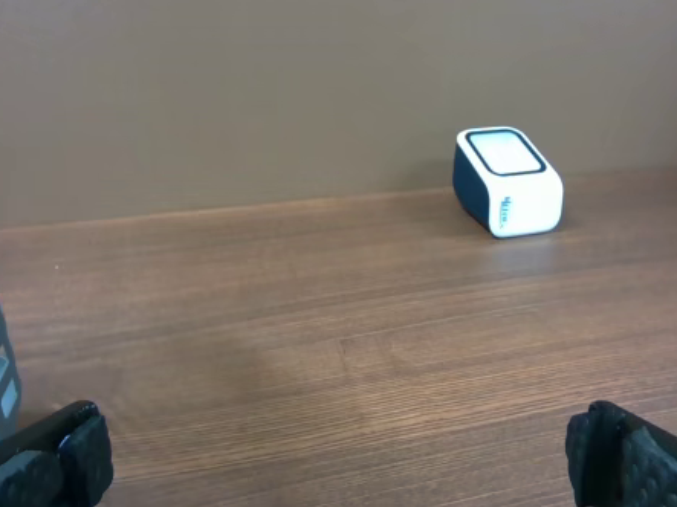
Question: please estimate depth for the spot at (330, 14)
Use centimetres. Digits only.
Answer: 53.8

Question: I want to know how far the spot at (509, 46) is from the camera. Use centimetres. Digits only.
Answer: 59.3

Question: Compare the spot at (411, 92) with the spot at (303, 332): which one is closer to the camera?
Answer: spot at (303, 332)

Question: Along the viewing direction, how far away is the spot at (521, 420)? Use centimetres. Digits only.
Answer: 31.8

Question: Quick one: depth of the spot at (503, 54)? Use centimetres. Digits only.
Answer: 59.6

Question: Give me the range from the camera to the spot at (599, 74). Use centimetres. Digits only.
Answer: 63.2

